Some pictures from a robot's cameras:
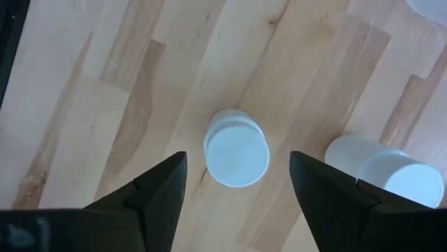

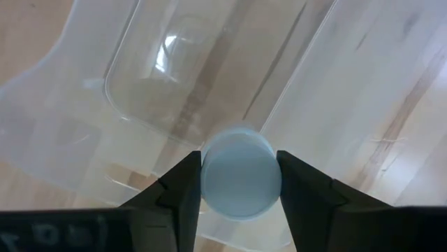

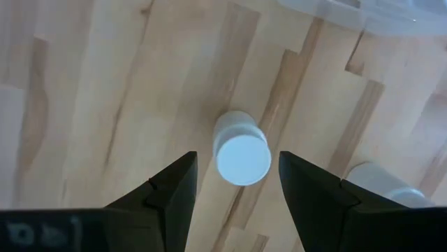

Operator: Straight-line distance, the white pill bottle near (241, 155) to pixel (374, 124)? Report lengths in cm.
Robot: I'd say 15.0 centimeters.
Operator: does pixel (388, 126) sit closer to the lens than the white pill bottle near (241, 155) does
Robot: Nope
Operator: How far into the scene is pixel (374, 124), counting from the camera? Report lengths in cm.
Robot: I'd estimate 21.3 centimeters.
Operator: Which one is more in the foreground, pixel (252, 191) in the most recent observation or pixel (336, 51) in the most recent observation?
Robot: Pixel (336, 51) in the most recent observation is nearer.
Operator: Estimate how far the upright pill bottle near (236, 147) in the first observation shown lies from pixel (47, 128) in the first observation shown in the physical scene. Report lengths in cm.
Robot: Close to 17.0 centimeters.
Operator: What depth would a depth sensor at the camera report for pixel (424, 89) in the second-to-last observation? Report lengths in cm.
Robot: The camera is 18.5 centimeters from pixel (424, 89) in the second-to-last observation.
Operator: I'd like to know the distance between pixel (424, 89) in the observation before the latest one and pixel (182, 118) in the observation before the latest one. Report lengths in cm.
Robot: Straight line: 19.8 centimeters.
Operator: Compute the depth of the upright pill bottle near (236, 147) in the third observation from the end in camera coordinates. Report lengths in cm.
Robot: About 12.3 centimeters from the camera.
